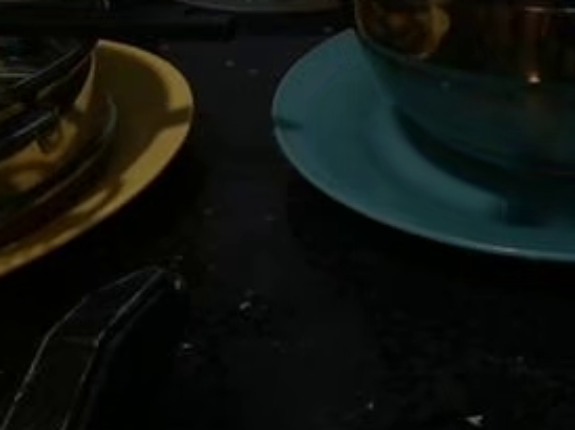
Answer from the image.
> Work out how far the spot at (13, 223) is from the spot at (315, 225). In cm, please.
9.2
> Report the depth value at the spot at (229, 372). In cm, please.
21.8
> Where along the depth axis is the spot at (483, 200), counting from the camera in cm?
26.8
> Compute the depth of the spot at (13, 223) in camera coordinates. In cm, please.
26.8
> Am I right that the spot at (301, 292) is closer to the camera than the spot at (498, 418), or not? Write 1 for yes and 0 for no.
0
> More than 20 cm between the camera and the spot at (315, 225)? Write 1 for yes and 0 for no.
1
